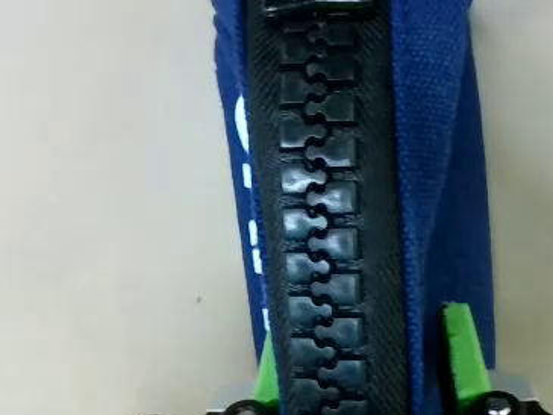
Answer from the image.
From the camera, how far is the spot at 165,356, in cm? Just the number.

20.7

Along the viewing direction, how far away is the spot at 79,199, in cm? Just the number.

20.5

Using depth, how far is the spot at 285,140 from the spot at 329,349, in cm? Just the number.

3.7

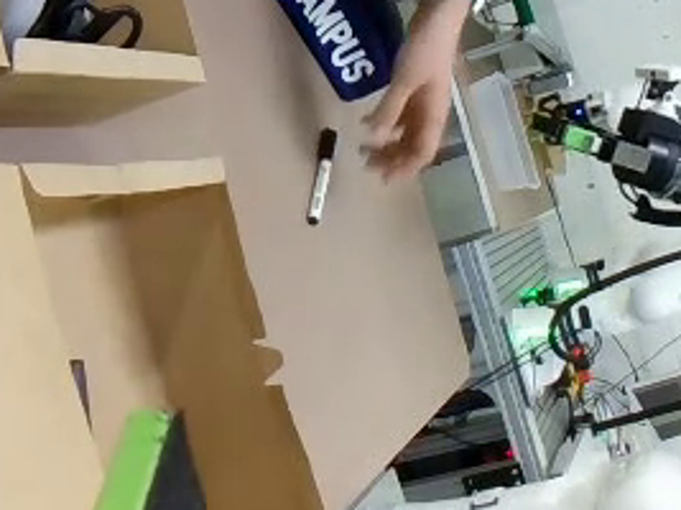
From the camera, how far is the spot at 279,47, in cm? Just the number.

89.0

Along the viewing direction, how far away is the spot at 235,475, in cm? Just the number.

55.8

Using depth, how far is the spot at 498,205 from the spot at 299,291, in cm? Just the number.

140.3

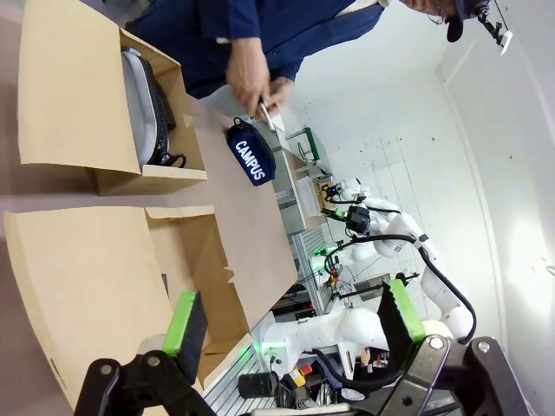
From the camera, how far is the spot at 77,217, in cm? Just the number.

24.0

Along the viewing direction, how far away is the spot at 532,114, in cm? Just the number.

198.2

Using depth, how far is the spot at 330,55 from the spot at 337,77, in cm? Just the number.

45.1

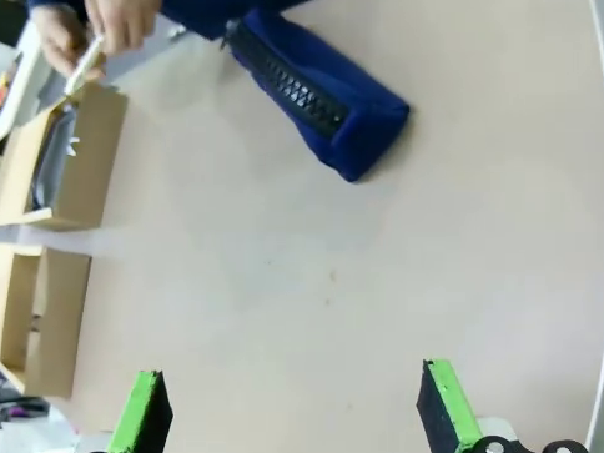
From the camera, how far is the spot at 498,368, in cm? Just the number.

27.8

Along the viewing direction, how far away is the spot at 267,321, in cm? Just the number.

42.1

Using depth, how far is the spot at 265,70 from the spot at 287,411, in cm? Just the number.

29.5

